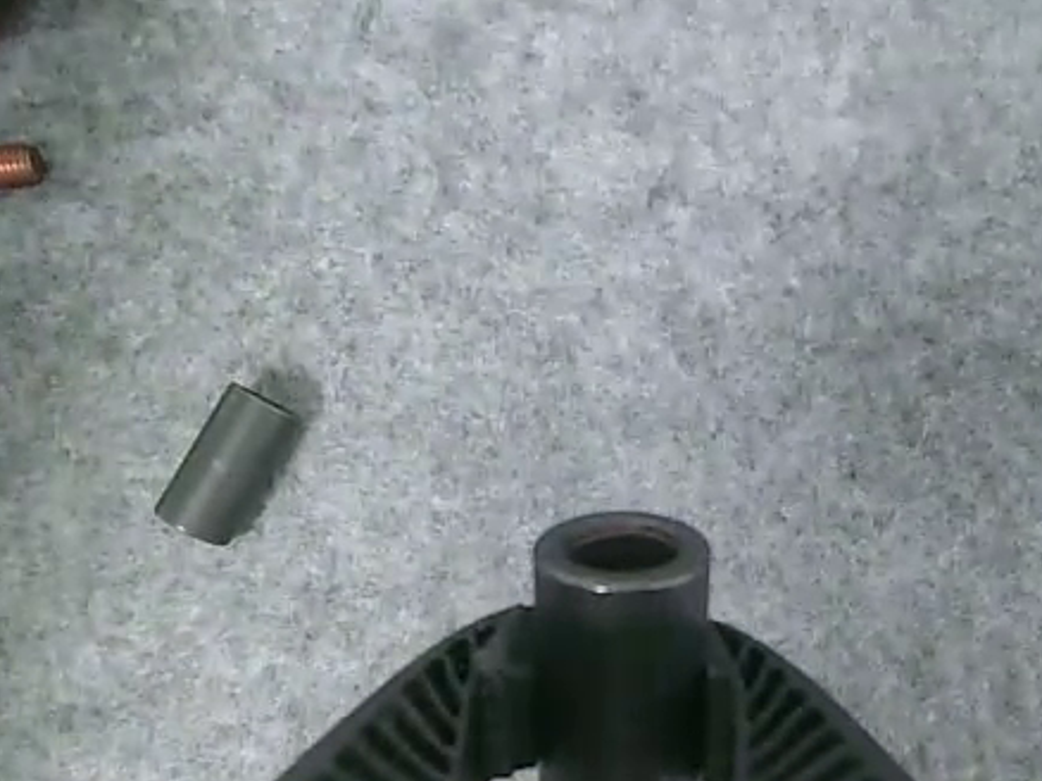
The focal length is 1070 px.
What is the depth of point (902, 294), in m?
0.26
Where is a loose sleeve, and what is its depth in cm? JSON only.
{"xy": [227, 463], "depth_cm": 24.1}
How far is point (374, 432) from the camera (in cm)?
25.7
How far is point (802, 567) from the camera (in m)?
0.25
